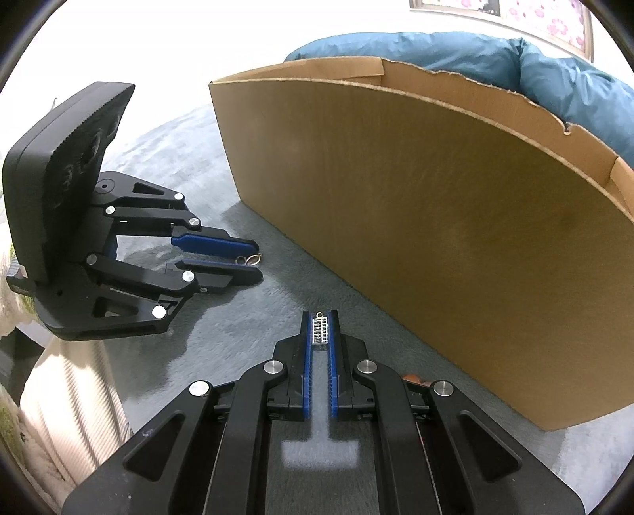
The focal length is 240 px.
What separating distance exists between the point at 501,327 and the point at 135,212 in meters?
0.20

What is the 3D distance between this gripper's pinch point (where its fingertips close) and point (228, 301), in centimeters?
6.2

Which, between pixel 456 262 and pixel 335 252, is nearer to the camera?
pixel 456 262

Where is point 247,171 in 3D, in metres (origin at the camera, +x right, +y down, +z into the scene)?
(-0.053, -0.062, 0.156)

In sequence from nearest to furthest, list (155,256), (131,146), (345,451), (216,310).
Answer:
(345,451), (216,310), (155,256), (131,146)

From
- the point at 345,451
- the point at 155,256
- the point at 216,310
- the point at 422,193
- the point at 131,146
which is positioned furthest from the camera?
the point at 131,146

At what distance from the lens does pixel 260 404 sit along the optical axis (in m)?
0.06

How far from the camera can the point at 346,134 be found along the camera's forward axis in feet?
0.23

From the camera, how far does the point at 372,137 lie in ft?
0.21

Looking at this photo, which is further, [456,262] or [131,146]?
[131,146]

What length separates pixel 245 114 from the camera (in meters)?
0.11

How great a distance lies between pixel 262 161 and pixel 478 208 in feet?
0.38

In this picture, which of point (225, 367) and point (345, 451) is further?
point (225, 367)

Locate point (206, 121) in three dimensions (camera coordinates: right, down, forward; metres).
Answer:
(-0.248, -0.296, 0.412)

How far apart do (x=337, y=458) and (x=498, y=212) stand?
0.372 ft

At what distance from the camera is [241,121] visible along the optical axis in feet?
0.39

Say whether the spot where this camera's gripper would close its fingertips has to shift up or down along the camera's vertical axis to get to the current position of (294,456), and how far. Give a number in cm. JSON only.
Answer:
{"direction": "down", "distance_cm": 5.3}

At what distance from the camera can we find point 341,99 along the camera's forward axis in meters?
0.06

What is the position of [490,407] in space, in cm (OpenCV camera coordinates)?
(8.7, 7.6, 8.8)

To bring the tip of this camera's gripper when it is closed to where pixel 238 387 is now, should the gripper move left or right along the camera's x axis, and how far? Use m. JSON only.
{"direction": "left", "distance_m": 0.028}

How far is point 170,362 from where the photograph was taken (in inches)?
4.58

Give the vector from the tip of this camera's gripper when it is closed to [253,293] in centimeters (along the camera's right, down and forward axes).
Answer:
(-4.4, -1.6, 1.6)

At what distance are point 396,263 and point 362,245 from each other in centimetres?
1.9

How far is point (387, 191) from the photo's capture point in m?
0.07

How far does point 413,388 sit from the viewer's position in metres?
0.07

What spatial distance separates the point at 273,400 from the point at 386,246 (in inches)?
2.73

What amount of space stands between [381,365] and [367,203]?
0.06 m
